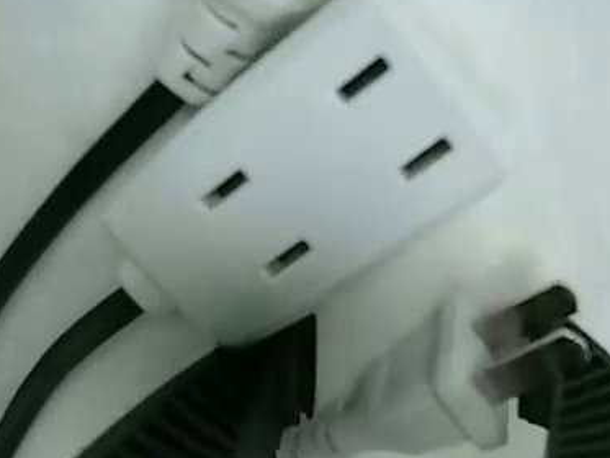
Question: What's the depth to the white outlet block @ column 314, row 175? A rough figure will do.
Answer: It's 4 inches away.

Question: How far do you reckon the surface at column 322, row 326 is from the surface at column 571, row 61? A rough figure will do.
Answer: Best guess: 2 inches.

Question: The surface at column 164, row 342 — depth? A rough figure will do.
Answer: The surface at column 164, row 342 sits about 5 inches away.

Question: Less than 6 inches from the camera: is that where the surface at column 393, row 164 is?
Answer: yes

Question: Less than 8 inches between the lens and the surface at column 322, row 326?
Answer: yes

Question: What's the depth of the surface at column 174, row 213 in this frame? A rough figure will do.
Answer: 4 inches.

